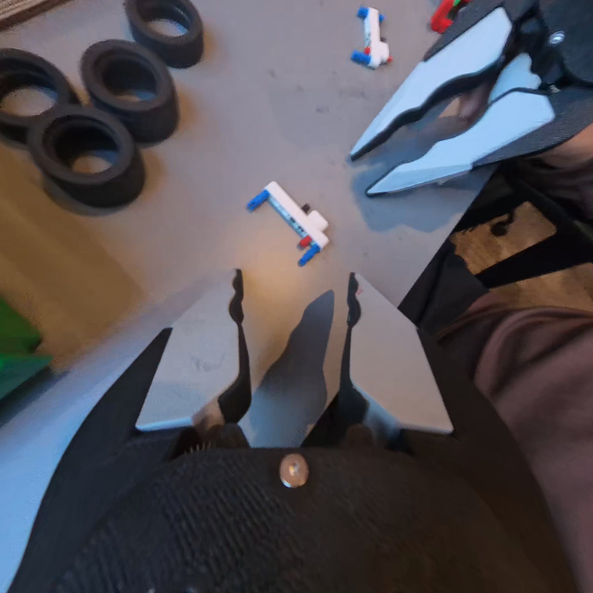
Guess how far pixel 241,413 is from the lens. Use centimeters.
7.5
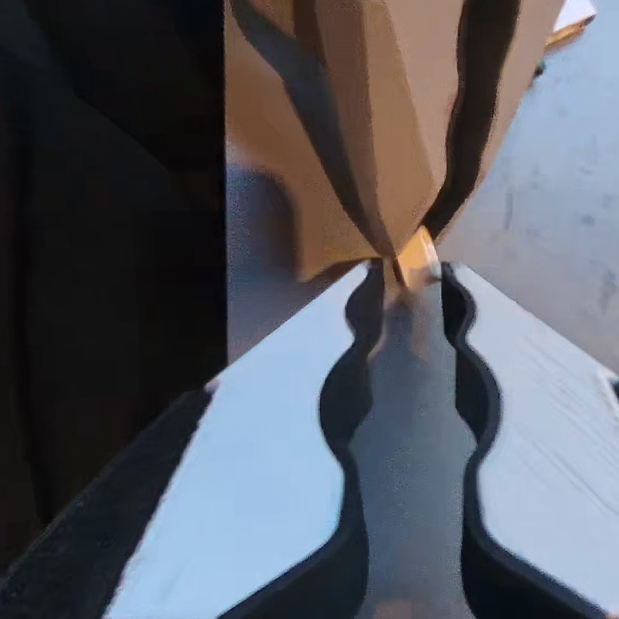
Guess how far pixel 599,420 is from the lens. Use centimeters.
8.2
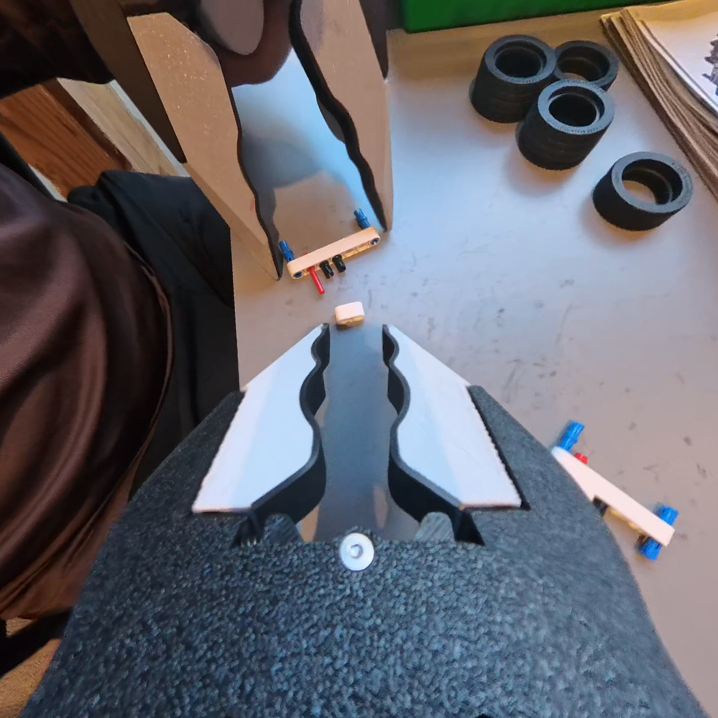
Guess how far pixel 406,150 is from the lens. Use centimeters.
19.4
